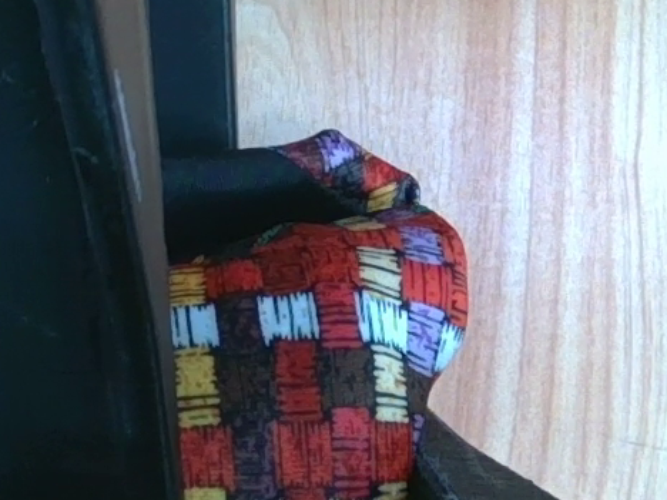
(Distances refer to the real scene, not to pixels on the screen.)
Measure how far the point at x=322, y=408 and the point at x=355, y=133 are from each other. around 70 millimetres
Measure how far the point at x=97, y=426 and the point at x=512, y=108 are from each other. around 111 millimetres
Measure how far the point at x=311, y=479 and the point at x=379, y=264 are from each other. around 28 millimetres
What depth would a depth sensor at the camera report for the point at x=322, y=408? around 106 millimetres
Quick one: depth of the point at x=4, y=351? around 73 millimetres
Checking: how far is the point at x=355, y=133 from my camera right now? around 164 millimetres
